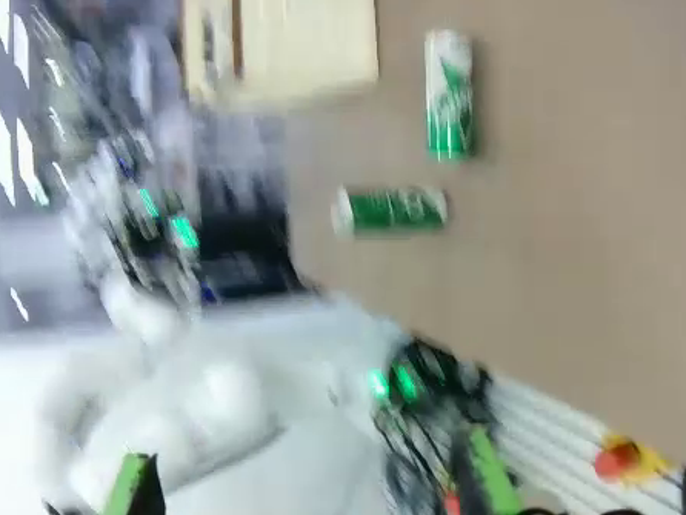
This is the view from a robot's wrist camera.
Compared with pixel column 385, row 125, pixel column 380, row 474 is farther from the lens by 15.7 in.
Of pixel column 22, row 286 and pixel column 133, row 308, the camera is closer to pixel column 133, row 308.
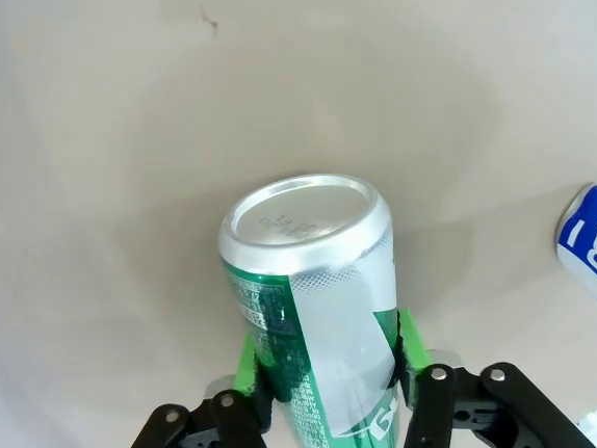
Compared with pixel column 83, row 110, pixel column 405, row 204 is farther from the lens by 1.2 in.
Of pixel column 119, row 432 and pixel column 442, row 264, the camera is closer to pixel column 442, row 264.
